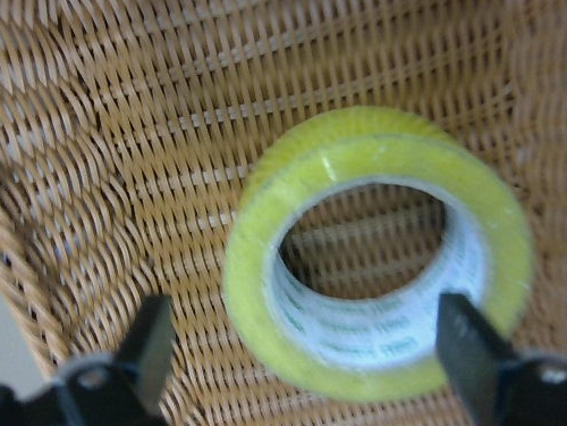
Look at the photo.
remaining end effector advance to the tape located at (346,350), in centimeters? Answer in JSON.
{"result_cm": 5.1}
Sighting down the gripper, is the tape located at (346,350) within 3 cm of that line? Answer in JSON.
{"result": false}
